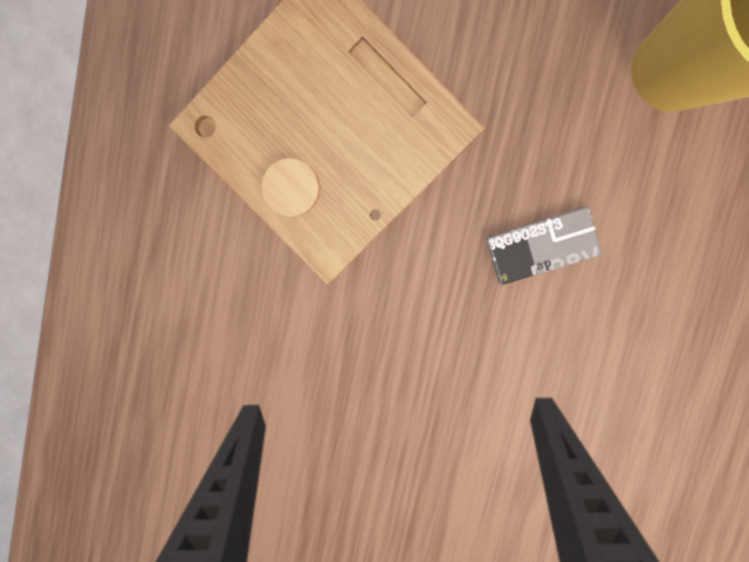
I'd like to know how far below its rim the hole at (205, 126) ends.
0.7 cm.

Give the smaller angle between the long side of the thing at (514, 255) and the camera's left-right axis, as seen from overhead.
18 deg.

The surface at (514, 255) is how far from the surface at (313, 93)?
14.4 cm.

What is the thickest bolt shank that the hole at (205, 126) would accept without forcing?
1.2 cm.

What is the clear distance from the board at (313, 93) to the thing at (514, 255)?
4.4 cm.

